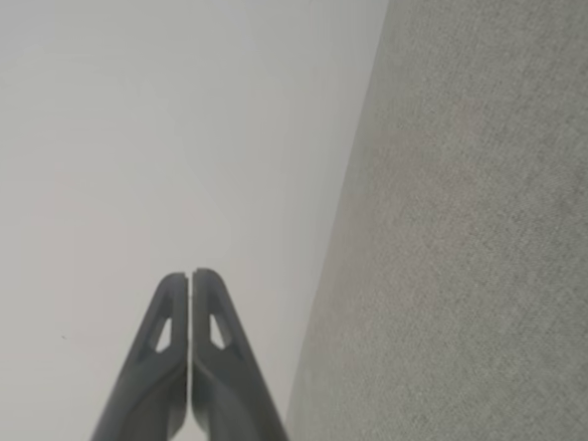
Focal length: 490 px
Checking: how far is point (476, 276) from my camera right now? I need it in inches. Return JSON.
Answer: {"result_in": 9.3}
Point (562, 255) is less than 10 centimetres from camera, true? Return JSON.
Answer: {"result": false}
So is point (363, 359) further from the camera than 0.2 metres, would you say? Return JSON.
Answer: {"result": true}
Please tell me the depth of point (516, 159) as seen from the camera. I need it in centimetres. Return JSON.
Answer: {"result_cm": 21.2}
